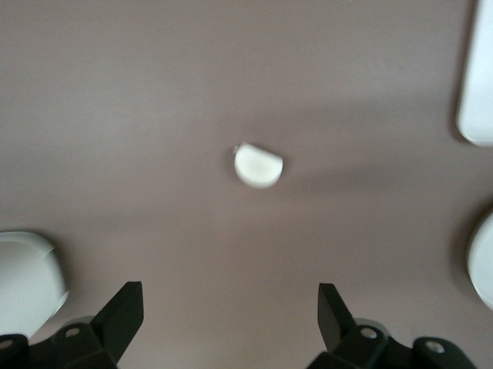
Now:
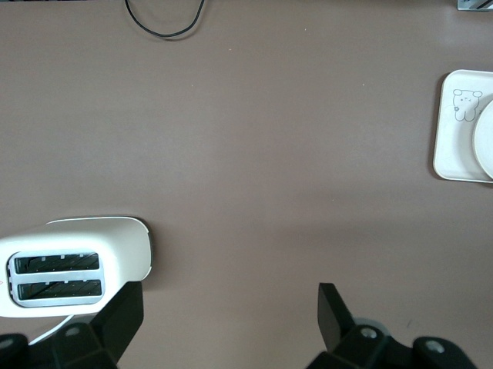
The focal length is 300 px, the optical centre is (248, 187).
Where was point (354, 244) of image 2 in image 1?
[340, 243]
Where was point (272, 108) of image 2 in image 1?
[205, 50]
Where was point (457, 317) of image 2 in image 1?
[476, 321]
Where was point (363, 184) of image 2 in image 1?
[352, 160]
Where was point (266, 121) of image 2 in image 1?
[199, 73]
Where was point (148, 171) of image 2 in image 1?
[33, 164]
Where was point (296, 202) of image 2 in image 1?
[255, 192]
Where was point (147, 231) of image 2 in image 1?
[50, 248]
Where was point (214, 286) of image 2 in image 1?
[155, 307]
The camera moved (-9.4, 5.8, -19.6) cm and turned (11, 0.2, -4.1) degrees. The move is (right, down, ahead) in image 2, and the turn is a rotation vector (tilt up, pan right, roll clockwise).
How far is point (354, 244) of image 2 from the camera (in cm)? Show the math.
Match in image 1: (340, 243)
Lens distortion: small
Without the rotation = (340, 243) rotated by (-11, -0.2, 4.1) degrees = (338, 312)
Disparity in y = 312 - 244 = 68 px
Pixels from centre = 312 - 187 = 125 px
Depth = (focal length * move down - pixels from centre * move ahead) / disparity = (300 * 5.8 - 125 * (-19.6)) / 68 = (1740 - (-2450)) / 68 = 4190 / 68 = 61.6 cm
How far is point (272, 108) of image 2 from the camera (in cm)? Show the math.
Match in image 1: (205, 50)
Lens distortion: small
Without the rotation = (205, 50) rotated by (-11, -0.2, 4.1) degrees = (214, 112)
Disparity in x = 214 - 272 = -58 px
Pixels from centre = 214 - 248 = -34 px
Depth = (focal length * move right - pixels from centre * move ahead) / disparity = (300 * (-9.4) - (-34) * (-19.6)) / (-58) = (-2820 - 666.4) / (-58) = -3486.4 / (-58) = 60.1 cm
